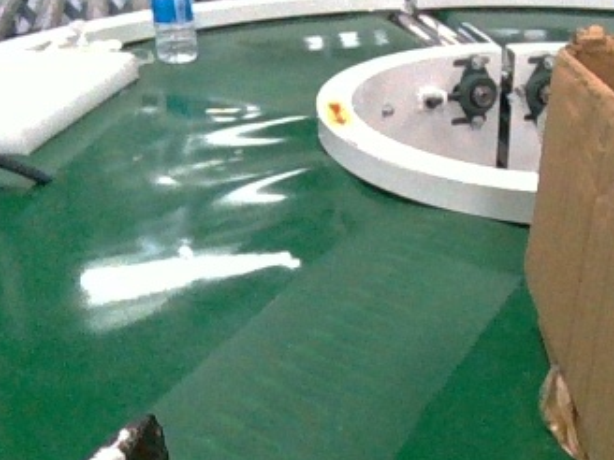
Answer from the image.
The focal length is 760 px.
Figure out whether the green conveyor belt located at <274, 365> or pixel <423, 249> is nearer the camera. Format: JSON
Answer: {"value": "green conveyor belt located at <274, 365>"}
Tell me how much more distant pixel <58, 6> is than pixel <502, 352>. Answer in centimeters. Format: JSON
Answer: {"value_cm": 135}
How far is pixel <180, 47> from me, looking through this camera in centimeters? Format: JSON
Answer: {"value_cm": 122}
